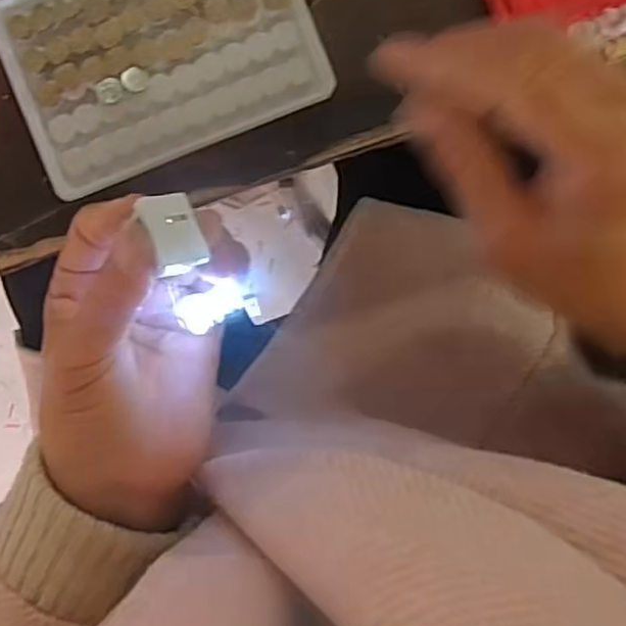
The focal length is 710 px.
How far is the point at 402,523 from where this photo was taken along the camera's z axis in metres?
0.226

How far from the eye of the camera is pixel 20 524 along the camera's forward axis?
280 millimetres

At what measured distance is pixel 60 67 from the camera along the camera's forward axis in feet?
0.934

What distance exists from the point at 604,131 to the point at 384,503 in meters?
0.132

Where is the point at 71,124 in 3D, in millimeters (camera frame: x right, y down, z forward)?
(-107, -84, 296)

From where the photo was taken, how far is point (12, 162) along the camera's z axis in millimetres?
307

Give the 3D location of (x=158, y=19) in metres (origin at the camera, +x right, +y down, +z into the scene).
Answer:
(-0.067, -0.128, 0.292)

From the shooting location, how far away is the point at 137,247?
23.1 cm

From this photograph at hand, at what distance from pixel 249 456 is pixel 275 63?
16.4cm

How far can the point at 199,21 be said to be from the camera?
0.292 meters

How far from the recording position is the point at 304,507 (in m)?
0.245

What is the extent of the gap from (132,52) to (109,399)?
147 millimetres

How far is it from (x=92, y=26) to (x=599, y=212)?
0.208 meters

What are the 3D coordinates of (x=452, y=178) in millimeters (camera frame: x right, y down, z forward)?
(47, -49, 265)

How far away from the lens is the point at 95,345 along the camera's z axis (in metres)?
0.245

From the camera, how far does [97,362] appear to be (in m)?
0.246
